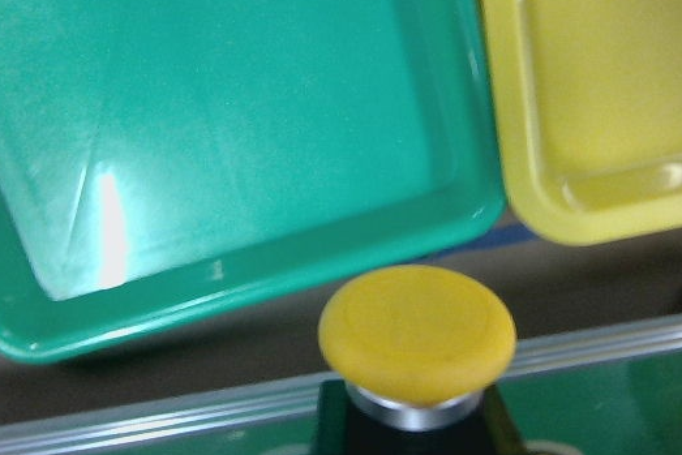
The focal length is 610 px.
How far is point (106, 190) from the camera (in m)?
0.28
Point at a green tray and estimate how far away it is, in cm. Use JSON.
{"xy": [217, 98], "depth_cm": 27.7}
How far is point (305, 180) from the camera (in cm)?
28.7
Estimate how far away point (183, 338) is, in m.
0.30
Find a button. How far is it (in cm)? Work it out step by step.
Pixel: (419, 335)
Edges: (323, 314), (511, 354)
Size in the image = √((511 − 323)² + (354 − 314)²) = 192 px
Real size ≈ 4.2 cm
Distance = focal length × real size / size in the image = 610 × 4.2 / 192 = 13.3 cm
